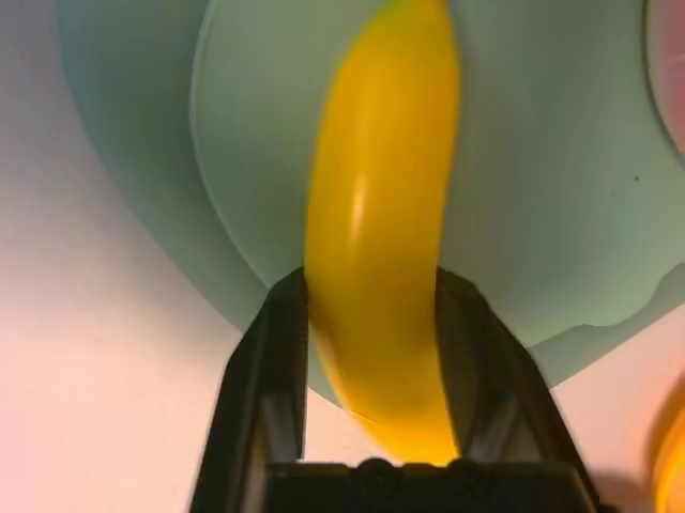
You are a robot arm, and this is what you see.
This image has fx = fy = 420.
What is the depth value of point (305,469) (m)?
0.062 m
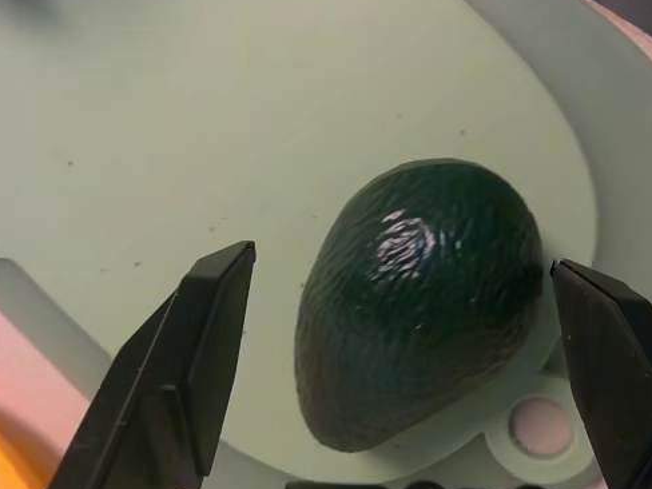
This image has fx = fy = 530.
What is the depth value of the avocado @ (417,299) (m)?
0.116 m
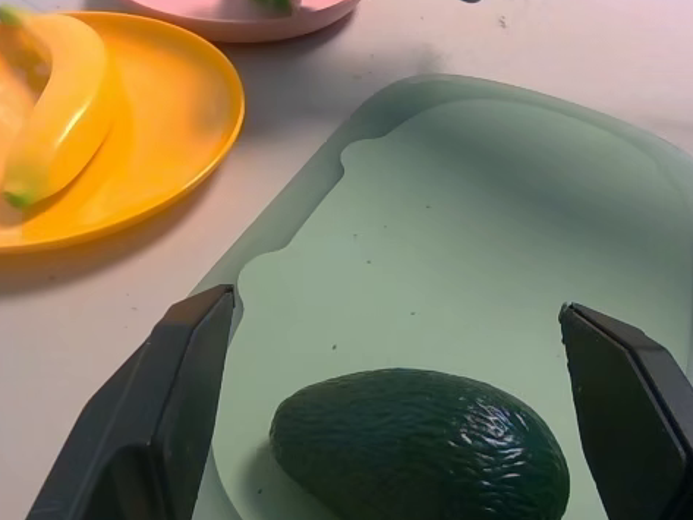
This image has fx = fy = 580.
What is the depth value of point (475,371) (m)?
0.242 m
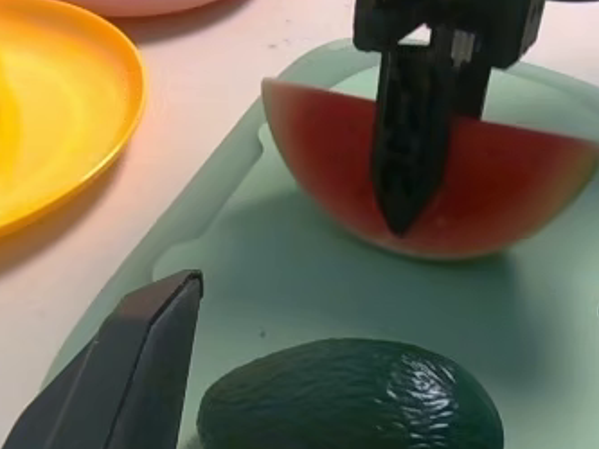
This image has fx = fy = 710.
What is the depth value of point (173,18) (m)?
0.452 m
